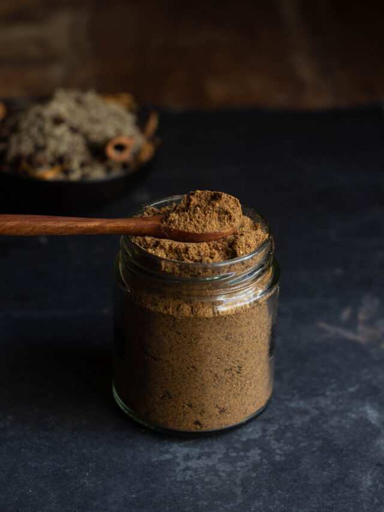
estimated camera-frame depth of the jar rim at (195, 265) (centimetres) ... 45
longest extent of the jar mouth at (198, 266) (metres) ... 0.06
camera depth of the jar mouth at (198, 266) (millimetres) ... 450
